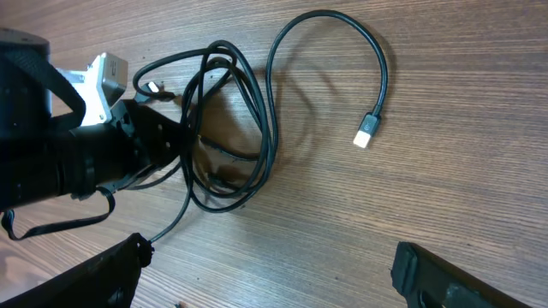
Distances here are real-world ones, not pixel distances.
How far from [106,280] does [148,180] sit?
1.119 ft

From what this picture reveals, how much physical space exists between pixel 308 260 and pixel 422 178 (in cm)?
13.8

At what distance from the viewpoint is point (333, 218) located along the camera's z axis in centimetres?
27.8

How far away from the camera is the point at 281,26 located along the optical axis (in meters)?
0.302

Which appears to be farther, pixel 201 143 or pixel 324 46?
pixel 201 143

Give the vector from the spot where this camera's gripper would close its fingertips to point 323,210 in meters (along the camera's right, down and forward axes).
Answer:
(0.053, 0.024, 0.188)

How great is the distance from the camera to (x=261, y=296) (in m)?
0.314

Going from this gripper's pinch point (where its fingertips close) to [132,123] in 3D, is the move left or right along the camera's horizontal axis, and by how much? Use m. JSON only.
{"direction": "left", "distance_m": 0.123}

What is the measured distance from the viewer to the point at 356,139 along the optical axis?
26.6 cm

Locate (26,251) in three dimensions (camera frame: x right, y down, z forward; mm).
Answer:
(-486, 194, 545)

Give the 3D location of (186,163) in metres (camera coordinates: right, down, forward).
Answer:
(-0.104, 0.013, 0.339)

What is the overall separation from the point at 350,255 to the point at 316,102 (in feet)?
0.513

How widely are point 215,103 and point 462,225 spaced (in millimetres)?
282

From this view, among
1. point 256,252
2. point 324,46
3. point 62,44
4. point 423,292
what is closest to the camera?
point 423,292

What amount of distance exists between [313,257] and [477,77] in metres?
0.220

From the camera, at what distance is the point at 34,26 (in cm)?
52.6

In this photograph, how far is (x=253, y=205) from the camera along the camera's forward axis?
318 mm

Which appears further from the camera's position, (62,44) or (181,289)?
(62,44)

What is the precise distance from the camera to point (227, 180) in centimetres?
33.4

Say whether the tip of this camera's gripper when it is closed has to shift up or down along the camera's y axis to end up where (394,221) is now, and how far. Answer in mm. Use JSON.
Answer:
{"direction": "down", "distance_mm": 27}

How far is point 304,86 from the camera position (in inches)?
11.45

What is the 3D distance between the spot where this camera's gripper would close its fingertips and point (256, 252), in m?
0.236

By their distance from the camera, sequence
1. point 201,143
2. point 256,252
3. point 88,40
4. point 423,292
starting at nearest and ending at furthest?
point 423,292, point 256,252, point 201,143, point 88,40

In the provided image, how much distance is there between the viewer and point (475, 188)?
0.227 m

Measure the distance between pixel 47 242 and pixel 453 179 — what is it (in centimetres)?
65.0

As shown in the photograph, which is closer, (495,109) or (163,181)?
(495,109)

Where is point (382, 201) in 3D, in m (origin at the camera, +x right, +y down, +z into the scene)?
(0.103, 0.045, 0.258)
